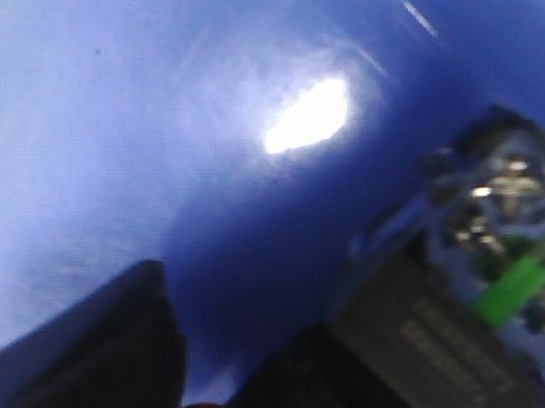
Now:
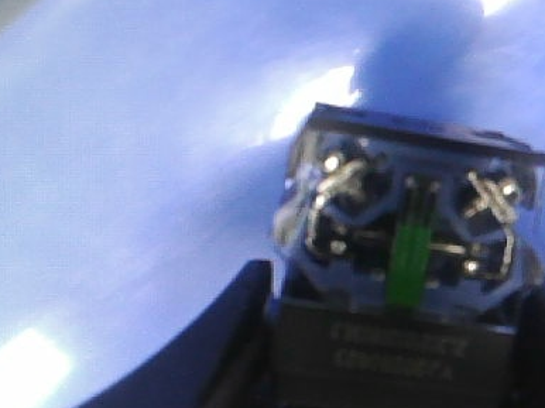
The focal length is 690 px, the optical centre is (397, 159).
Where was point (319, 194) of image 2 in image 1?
moved
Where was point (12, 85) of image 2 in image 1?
out of view
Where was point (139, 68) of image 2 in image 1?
out of view
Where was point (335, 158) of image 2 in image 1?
moved
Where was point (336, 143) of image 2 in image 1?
moved
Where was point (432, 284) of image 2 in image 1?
moved
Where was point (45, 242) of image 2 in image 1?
out of view
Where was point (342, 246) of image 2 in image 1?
moved
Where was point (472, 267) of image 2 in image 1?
moved
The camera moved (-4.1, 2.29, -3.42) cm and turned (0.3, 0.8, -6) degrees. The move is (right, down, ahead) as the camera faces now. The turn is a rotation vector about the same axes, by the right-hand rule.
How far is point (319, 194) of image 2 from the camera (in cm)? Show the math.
Same point in image 1: it moved, so can't triangulate
Estimated depth ~ 10.5 cm
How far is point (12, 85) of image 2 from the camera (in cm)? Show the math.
Same point in image 1: out of view, so can't triangulate
Estimated depth ~ 16.1 cm
